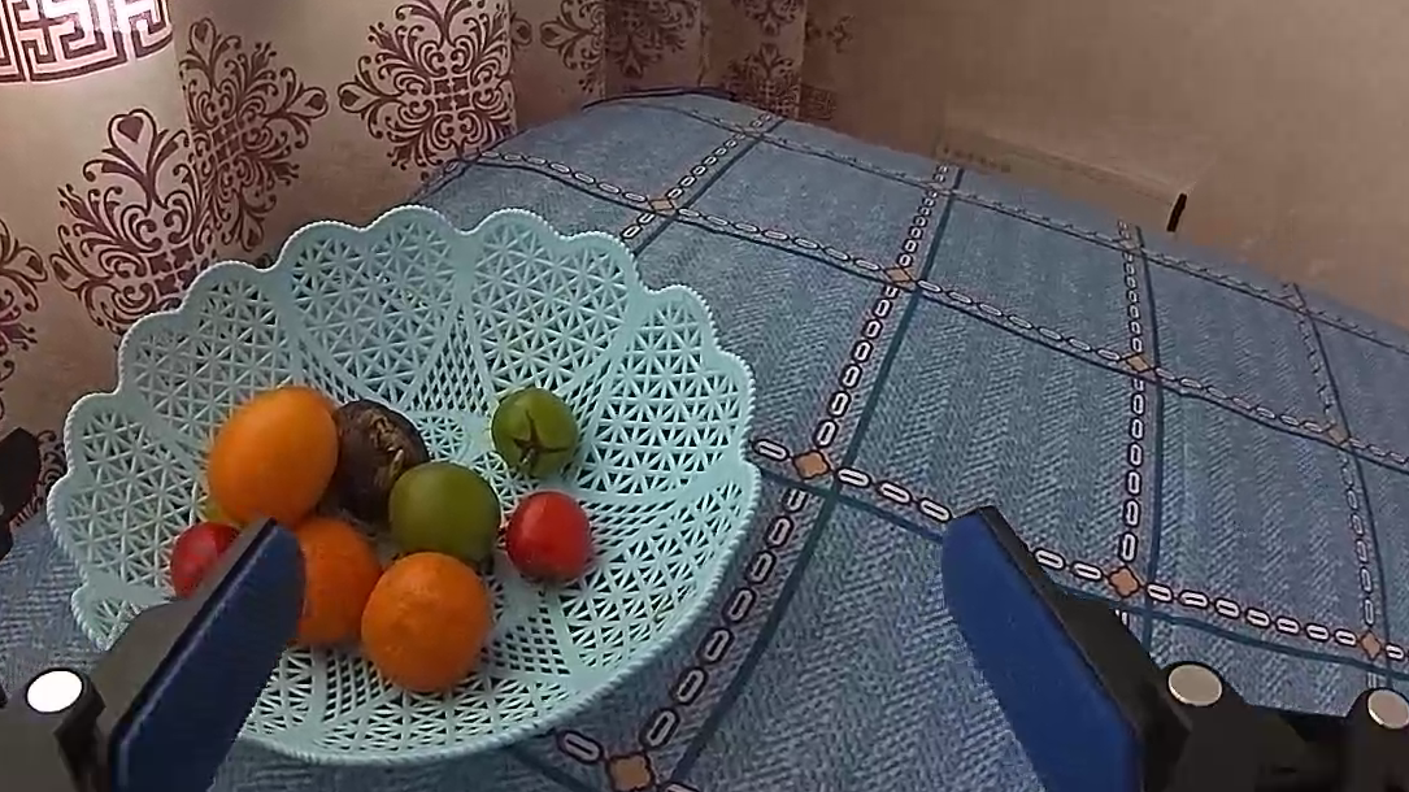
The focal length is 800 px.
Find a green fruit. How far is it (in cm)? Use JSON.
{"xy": [534, 429], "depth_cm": 25.8}
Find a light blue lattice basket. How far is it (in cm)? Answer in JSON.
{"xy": [404, 310], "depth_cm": 30.7}
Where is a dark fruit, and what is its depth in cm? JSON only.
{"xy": [382, 445], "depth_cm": 23.9}
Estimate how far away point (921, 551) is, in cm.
24.7
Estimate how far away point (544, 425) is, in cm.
25.9
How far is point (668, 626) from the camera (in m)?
0.172
